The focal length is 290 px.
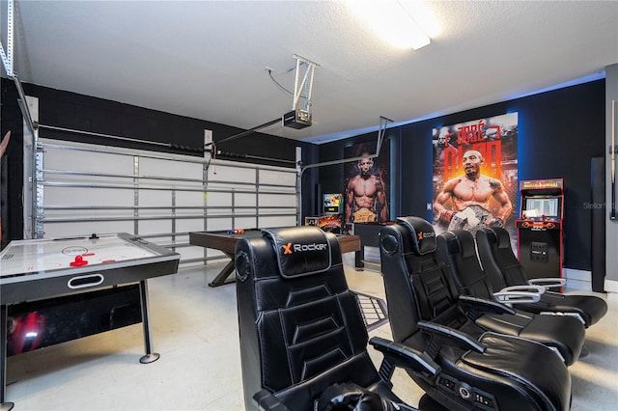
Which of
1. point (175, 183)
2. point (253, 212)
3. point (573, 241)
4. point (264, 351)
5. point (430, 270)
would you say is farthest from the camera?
point (253, 212)

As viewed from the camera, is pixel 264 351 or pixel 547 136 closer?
pixel 264 351

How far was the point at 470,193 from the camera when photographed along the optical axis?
17.5 ft

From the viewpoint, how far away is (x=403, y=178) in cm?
652

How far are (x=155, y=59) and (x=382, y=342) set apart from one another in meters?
4.00

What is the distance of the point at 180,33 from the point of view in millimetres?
3045

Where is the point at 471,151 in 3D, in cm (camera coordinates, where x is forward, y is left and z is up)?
(534, -300, 99)

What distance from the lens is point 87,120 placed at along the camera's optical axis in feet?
15.7

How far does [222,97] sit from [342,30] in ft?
8.54

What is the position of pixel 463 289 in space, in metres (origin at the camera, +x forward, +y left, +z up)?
(2.24, -1.20, -0.65)

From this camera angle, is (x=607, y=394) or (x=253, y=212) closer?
(x=607, y=394)

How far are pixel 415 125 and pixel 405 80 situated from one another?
7.54 ft

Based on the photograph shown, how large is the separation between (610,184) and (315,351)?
15.6ft

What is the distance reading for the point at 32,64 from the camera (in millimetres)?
3684

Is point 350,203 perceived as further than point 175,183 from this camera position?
Yes

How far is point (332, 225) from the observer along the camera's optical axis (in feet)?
24.2

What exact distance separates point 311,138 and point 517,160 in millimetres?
4637

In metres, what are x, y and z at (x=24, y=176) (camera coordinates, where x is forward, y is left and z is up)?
(4.20, 4.11, 0.43)

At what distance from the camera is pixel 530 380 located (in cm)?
129

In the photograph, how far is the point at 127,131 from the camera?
17.0 ft

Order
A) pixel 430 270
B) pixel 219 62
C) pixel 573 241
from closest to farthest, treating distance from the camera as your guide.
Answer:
1. pixel 430 270
2. pixel 219 62
3. pixel 573 241

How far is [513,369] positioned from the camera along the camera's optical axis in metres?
1.36

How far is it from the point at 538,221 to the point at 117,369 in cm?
520
